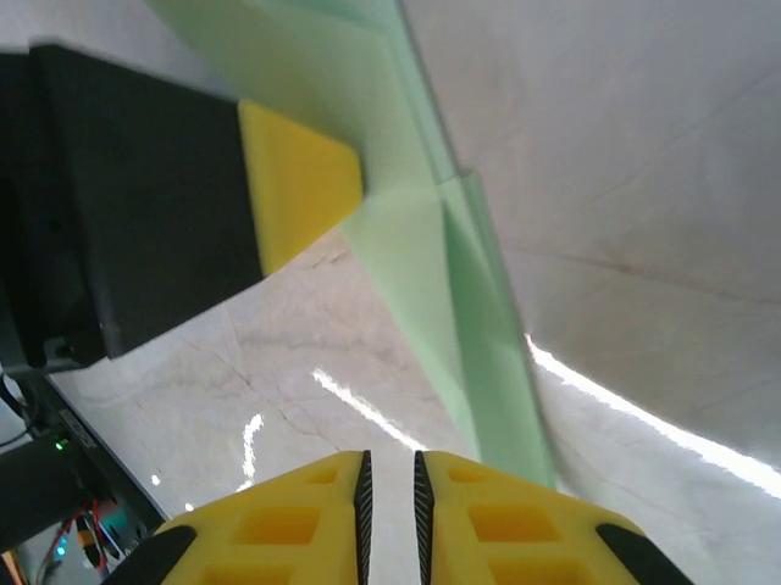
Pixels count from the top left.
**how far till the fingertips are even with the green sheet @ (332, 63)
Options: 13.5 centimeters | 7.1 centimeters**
7.1 centimeters

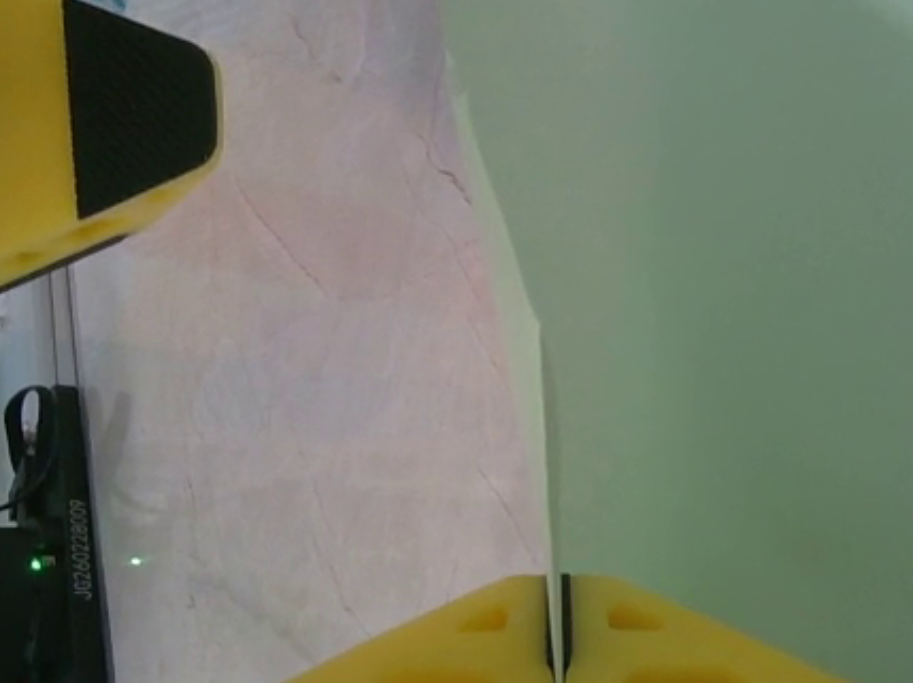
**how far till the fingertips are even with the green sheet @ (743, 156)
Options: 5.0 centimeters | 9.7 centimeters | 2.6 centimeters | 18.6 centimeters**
5.0 centimeters

